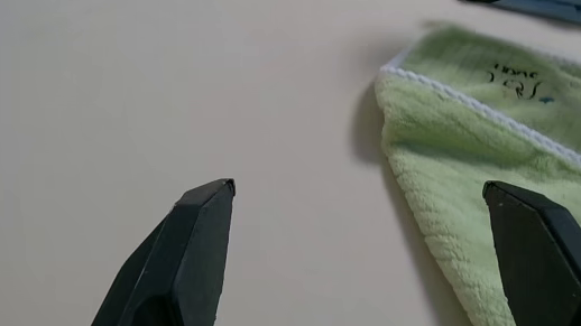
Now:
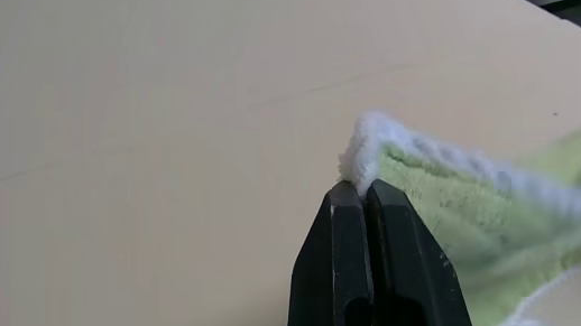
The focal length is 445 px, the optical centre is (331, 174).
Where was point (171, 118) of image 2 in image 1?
out of view
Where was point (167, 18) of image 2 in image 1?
out of view
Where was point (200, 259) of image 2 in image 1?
out of view
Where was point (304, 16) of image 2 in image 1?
out of view
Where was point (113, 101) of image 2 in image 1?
out of view
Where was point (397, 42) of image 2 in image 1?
out of view
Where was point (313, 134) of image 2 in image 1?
[64, 38]
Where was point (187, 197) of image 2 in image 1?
out of view
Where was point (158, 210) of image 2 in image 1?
out of view
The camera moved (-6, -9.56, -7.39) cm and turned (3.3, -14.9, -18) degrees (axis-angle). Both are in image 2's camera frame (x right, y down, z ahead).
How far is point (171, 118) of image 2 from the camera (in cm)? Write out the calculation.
In image 1: out of view, so can't triangulate
Depth ≈ 48.5 cm
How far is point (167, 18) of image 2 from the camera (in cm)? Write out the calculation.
In image 1: out of view, so can't triangulate
Depth ≈ 64.2 cm
